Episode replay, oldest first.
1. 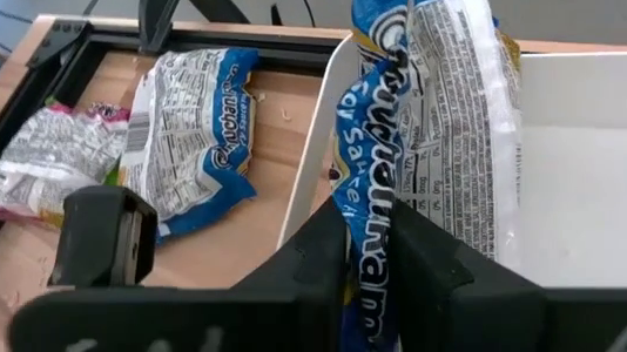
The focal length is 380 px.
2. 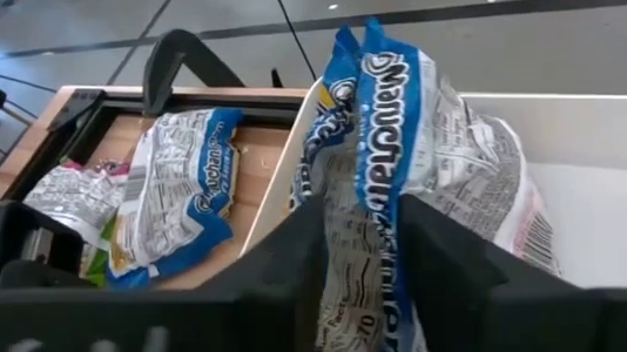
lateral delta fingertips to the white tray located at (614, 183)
0.13 m right
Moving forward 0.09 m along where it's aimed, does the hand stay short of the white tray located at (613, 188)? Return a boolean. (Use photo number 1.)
False
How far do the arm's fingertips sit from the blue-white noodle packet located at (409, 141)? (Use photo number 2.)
~0.02 m
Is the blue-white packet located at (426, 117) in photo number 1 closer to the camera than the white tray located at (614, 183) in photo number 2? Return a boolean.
True
